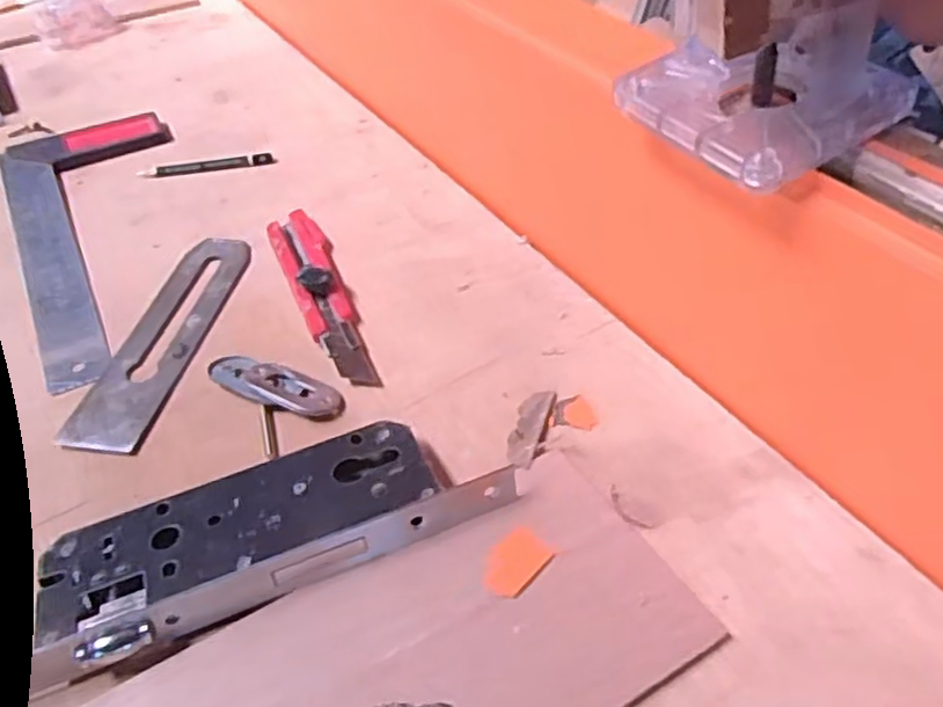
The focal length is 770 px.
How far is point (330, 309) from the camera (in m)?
0.462
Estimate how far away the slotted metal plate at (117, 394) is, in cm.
46.4
